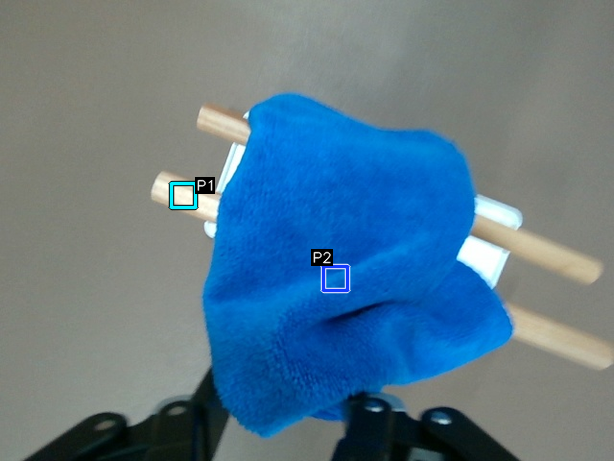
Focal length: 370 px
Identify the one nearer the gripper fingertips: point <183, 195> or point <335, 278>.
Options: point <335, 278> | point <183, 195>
point <335, 278>
